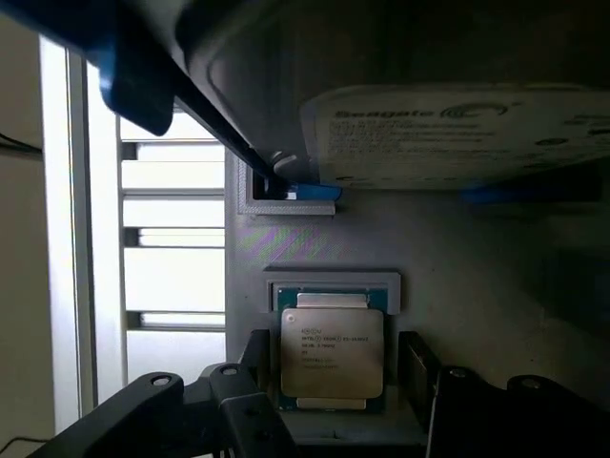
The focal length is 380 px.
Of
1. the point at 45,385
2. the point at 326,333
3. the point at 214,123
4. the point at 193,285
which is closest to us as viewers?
the point at 214,123

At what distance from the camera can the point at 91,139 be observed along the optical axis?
173 mm

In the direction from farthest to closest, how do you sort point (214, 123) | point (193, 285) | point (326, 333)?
point (193, 285)
point (326, 333)
point (214, 123)

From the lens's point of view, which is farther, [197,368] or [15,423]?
[15,423]

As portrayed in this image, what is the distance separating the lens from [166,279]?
174 millimetres

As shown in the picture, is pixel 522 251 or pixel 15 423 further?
pixel 15 423

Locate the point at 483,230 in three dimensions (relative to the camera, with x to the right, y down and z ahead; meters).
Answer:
(0.076, -0.001, 0.159)

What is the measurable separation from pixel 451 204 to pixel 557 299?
61mm

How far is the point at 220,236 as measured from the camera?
171mm

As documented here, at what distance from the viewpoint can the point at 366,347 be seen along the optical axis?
14.9cm

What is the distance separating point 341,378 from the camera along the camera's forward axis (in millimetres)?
150

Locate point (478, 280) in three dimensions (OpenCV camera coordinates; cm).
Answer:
(7.5, 2.0, 16.1)

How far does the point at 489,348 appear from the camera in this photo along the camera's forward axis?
16.2cm

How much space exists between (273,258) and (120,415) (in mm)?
91

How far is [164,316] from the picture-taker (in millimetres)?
176

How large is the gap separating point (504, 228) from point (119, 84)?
16.2 centimetres

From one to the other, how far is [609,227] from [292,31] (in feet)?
0.59

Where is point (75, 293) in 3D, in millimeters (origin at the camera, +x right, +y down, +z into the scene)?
(-107, 28, 174)

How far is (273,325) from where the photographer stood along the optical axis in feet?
0.54

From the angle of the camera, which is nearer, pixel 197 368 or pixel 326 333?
pixel 326 333

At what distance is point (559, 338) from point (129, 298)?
193 mm

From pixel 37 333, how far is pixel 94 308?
0.22 m

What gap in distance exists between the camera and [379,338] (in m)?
0.15
